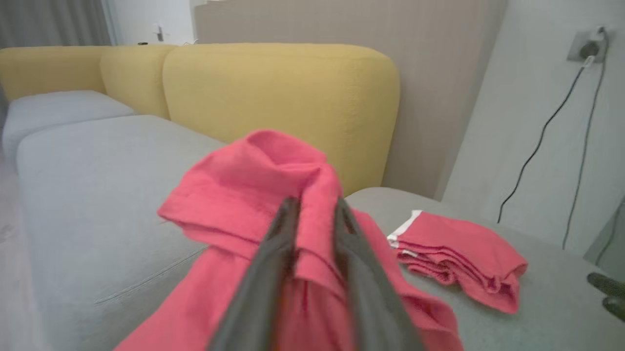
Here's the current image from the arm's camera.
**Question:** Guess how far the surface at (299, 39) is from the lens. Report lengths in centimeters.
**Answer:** 97.4

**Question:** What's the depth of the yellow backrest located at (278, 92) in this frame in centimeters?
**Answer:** 70.1

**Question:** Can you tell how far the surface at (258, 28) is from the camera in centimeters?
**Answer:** 108.9

